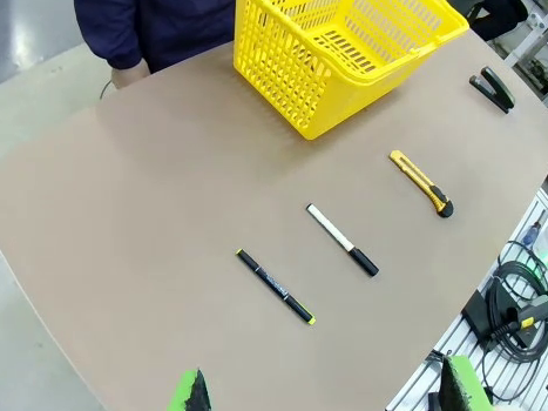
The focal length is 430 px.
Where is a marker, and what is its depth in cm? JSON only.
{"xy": [353, 251], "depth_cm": 59.5}
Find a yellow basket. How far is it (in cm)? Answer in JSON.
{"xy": [336, 28], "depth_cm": 78.3}
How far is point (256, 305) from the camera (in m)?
0.528
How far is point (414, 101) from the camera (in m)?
0.781
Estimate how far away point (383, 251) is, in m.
0.621
